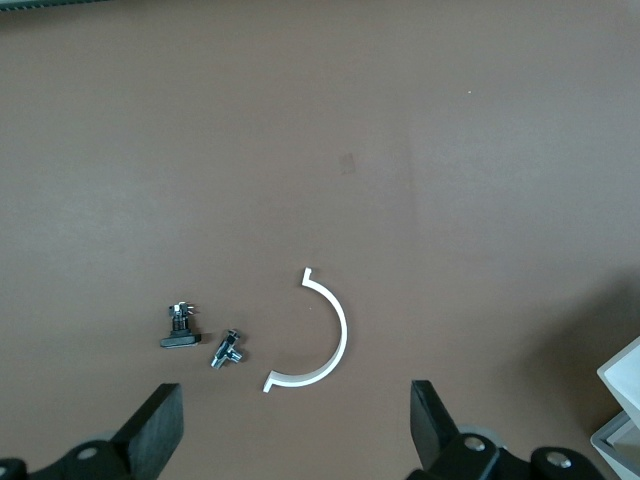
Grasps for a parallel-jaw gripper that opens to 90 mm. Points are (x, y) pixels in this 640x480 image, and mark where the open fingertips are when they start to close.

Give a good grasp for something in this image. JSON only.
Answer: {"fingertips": [[155, 336], [209, 334]]}

